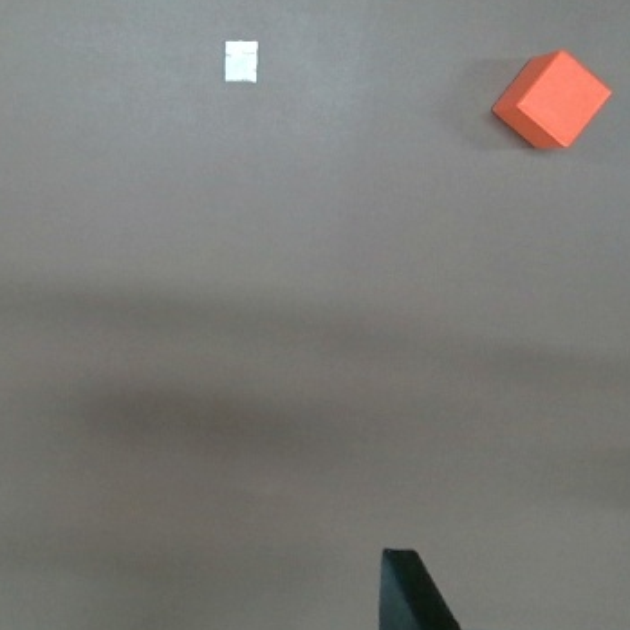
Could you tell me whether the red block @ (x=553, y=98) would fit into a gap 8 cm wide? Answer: yes
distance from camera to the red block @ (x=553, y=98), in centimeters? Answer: 48.9 cm or so.
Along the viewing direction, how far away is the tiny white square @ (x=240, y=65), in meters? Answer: Depth: 0.527 m.
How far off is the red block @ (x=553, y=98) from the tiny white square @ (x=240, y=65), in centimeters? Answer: It's about 22.5 cm.
